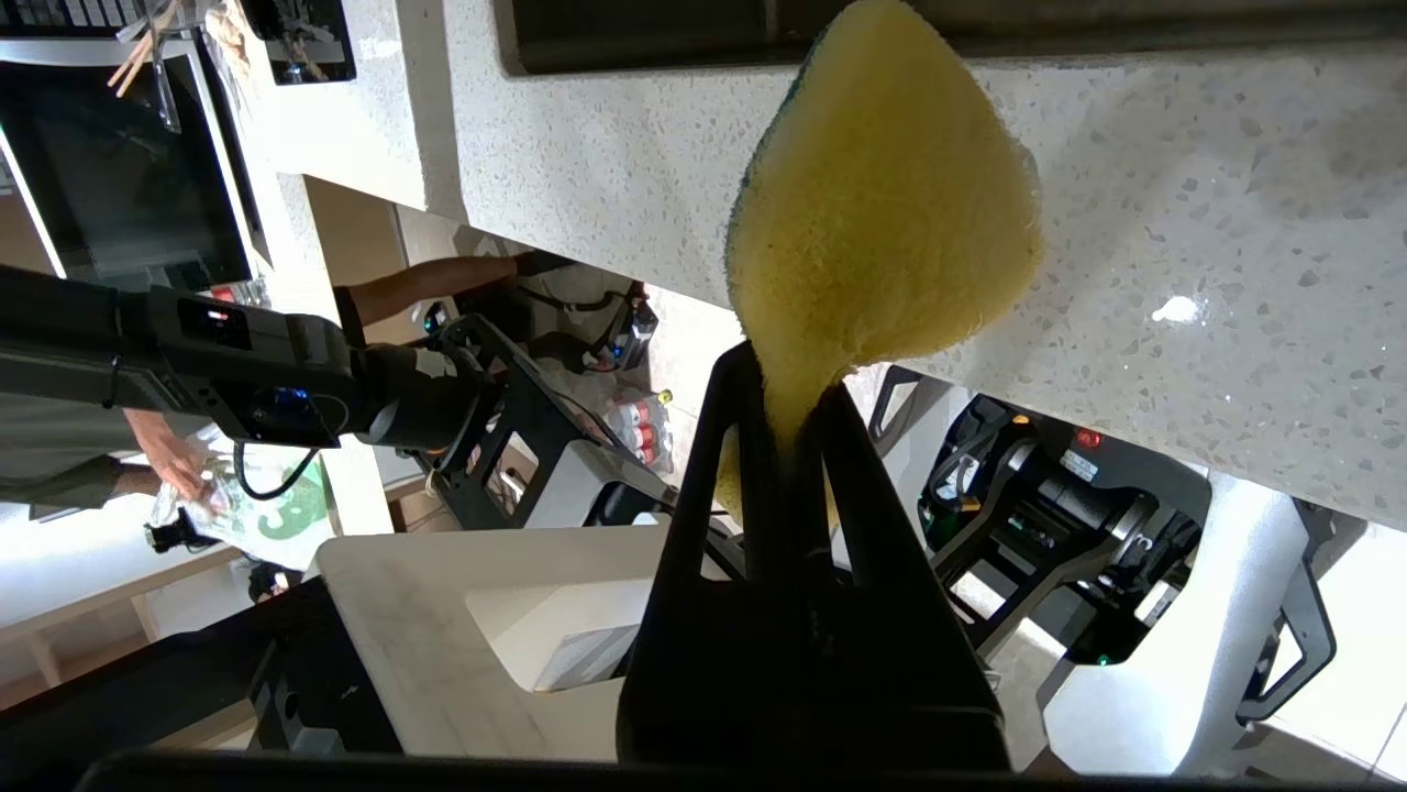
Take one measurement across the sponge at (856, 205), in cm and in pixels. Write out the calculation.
Physical size ~ 5.0 cm
Opposite edges: (729, 290), (996, 114)
Apparent size = sqrt((996 - 729)**2 + (290 - 114)**2) = 320 px
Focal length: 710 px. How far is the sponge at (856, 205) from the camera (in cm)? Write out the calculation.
Depth = focal length * physical size / apparent size = 710 * 5.0 / 320 = 11.1 cm
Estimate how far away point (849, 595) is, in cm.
8.2
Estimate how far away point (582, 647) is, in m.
0.40
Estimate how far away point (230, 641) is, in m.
0.26
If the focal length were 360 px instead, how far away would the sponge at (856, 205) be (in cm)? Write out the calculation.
Depth = focal length * physical size / apparent size = 360 * 5.0 / 320 = 5.6 cm
